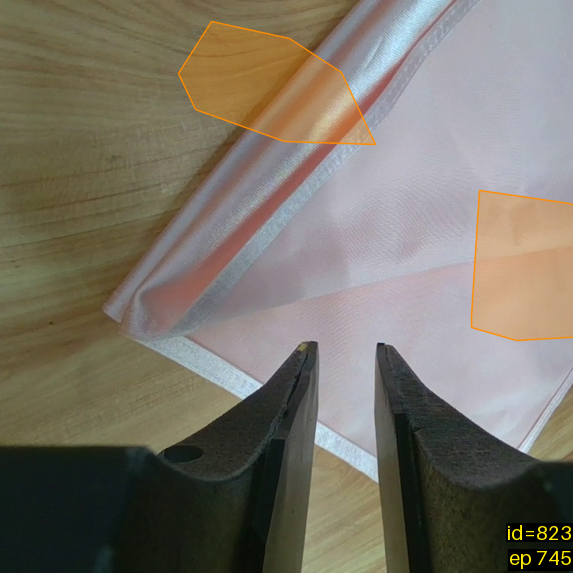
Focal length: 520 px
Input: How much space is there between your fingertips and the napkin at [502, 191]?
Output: 12.6cm
